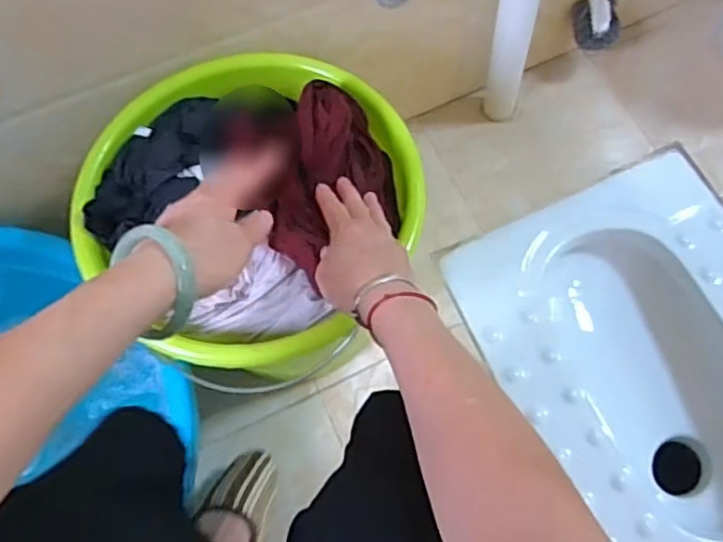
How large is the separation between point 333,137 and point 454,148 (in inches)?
16.39

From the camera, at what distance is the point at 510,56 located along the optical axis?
0.841 m

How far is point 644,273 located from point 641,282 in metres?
0.015

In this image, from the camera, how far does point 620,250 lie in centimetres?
93.1

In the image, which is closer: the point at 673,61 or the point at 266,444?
the point at 266,444

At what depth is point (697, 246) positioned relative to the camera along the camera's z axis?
880 millimetres

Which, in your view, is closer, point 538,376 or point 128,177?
point 128,177

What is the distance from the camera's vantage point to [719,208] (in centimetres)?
89.5

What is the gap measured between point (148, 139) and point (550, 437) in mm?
584

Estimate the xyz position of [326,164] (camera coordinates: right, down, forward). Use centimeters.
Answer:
(-3.0, -9.6, 59.5)

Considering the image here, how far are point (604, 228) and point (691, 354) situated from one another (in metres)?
0.218

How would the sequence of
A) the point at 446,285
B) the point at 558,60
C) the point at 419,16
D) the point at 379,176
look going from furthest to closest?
the point at 558,60
the point at 446,285
the point at 419,16
the point at 379,176

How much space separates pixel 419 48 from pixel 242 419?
1.707ft

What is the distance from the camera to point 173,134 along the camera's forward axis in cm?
61.4

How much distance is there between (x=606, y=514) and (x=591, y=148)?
19.75 inches

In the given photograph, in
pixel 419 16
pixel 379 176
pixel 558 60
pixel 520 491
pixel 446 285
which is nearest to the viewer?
pixel 520 491

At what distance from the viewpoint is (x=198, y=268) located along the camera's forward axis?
1.281 feet

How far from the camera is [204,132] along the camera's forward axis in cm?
62.3

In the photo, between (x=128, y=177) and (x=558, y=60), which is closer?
(x=128, y=177)

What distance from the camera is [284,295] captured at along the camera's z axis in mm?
600

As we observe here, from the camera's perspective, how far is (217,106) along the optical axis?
638mm

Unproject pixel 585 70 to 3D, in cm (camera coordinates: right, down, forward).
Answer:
(34.3, -30.6, 96.7)

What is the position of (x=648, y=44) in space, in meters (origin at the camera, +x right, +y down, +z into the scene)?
(0.464, -0.367, 1.012)
